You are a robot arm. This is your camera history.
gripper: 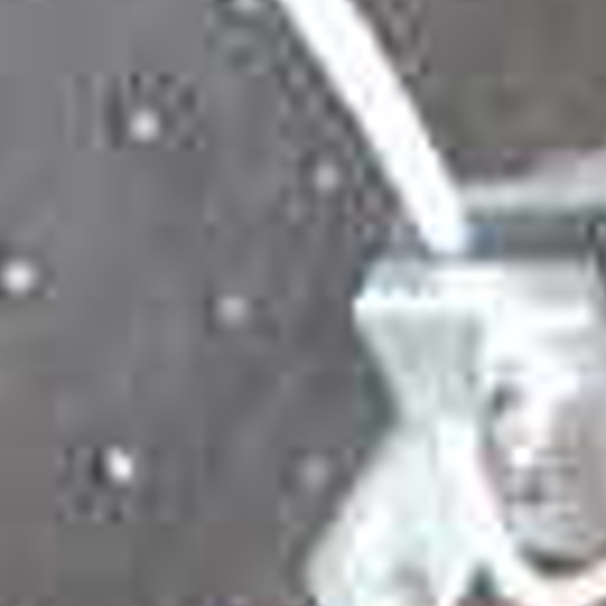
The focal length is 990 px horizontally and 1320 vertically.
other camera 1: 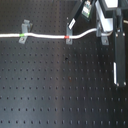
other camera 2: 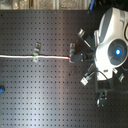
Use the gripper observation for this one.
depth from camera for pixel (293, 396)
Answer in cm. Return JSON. {"value_cm": 16.0}
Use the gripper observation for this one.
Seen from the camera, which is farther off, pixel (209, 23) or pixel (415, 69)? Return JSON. {"value": "pixel (415, 69)"}
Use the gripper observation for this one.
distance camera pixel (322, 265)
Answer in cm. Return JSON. {"value_cm": 16.4}
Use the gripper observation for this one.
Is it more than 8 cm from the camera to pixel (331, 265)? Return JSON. {"value": true}
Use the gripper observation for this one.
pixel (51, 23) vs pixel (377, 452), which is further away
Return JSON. {"value": "pixel (377, 452)"}
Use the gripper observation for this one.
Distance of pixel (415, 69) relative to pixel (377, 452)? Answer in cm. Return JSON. {"value_cm": 5.3}
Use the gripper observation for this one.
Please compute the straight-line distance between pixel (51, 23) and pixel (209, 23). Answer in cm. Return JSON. {"value_cm": 2.8}
